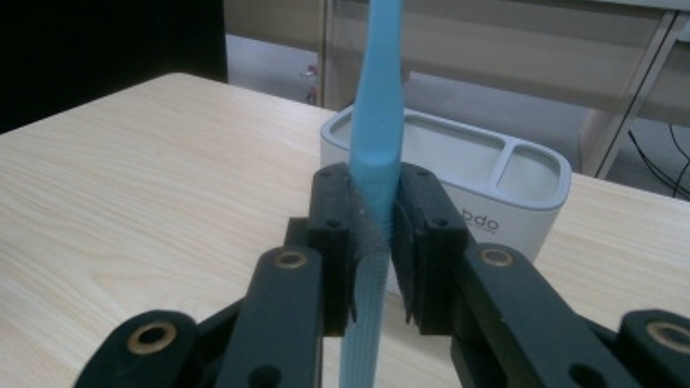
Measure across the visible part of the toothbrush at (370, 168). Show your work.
Real span ≈ 1.1 cm
Edges: (350, 167), (399, 171)
Span in the image = √((399 − 350)² + (171 − 167)²) = 49 px
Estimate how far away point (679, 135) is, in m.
1.700
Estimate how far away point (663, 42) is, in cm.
117.7
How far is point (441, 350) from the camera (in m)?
0.252
